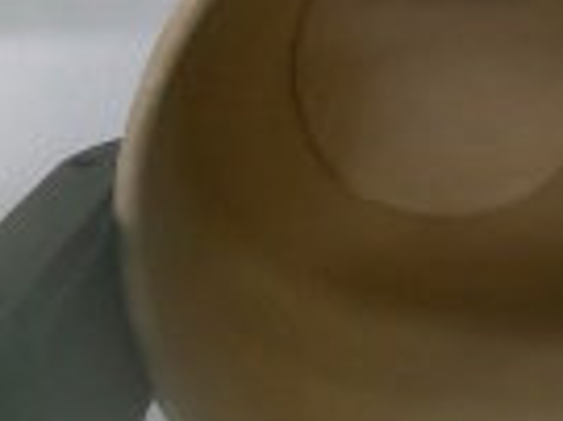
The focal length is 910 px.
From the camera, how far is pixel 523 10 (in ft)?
0.46

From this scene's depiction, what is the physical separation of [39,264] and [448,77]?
90 millimetres

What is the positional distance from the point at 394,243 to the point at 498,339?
0.03 metres

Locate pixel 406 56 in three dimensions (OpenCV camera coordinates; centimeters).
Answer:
(2.1, -2.5, 14.7)

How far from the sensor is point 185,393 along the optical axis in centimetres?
8.1

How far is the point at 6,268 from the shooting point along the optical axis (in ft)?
0.24

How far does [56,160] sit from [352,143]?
0.311 feet

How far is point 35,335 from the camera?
0.07 metres

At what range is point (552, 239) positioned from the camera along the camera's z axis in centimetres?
13.3

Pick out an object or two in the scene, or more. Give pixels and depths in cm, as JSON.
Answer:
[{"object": "tan paper cup", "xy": [502, 197], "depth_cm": 15.6}]

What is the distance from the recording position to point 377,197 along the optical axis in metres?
0.16

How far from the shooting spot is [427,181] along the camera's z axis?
0.16m

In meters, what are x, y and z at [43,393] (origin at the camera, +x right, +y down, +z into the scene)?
(-0.017, 0.013, 0.070)

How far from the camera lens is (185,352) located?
8.3 centimetres

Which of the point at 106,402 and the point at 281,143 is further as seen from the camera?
the point at 281,143

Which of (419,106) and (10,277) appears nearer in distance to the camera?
(10,277)

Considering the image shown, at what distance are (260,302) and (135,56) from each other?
12.6 cm

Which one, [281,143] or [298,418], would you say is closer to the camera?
[298,418]
